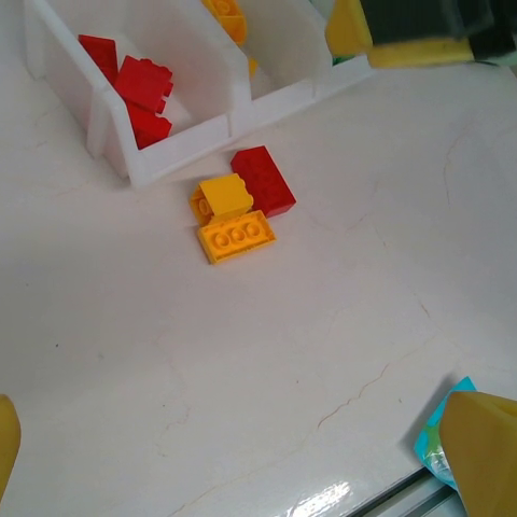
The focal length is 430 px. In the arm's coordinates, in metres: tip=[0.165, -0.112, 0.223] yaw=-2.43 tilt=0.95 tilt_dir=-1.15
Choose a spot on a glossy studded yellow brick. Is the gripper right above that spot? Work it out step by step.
Glossy studded yellow brick: pixel (234, 237)
Going straight down, the gripper lands at: (110, 444)
Offset right in the picture: about 0.083 m
Offset up in the picture: about 0.159 m
Picture right, in the arm's axes = (cos(yaw), sin(yaw)) = (cos(-2.43), sin(-2.43)) = (-0.757, -0.653)
Picture up, in the arm's axes = (-sin(yaw), cos(yaw)) = (0.653, -0.757)
Move = offset right * picture right + offset up * picture up = 0.083 * (-0.757, -0.653) + 0.159 * (0.653, -0.757) = (0.041, -0.175) m
Target = tip + move = (0.165, -0.112) + (0.041, -0.175) = (0.206, -0.287) m
Length of the move = sqrt(0.041^2 + (-0.175)^2) = 0.180 m
Lined up (within 0.02 m)? 0.180 >= 0.02, so no
